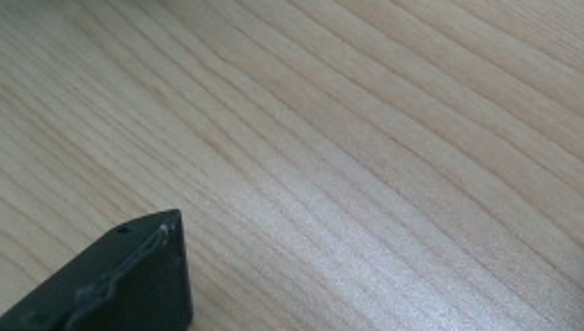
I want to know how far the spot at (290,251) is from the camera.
10.7 centimetres.
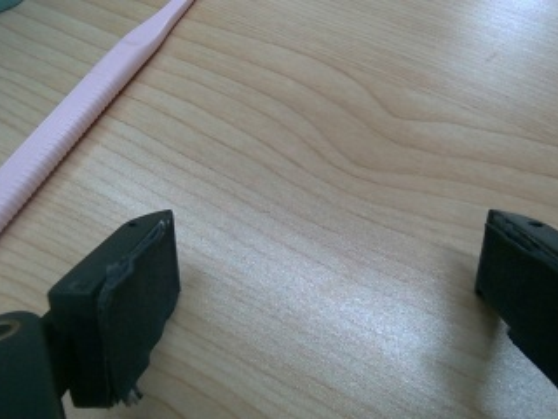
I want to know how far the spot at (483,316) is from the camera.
9.8 centimetres.
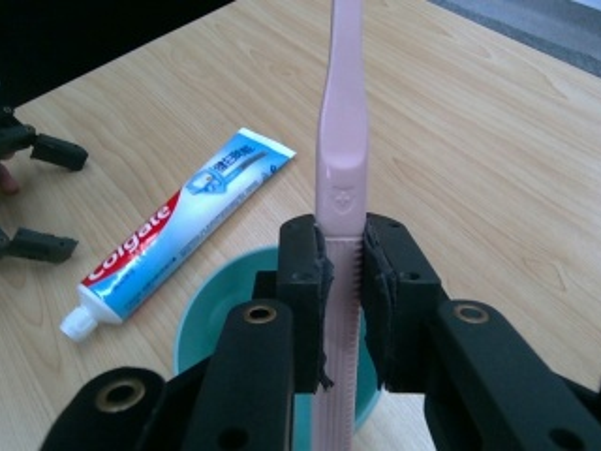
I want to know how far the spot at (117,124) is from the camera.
39.9 centimetres.
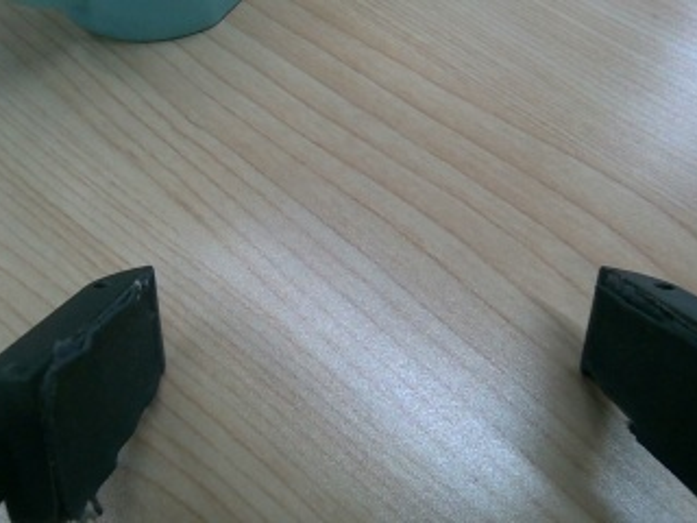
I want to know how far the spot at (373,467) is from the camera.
9.2 centimetres.
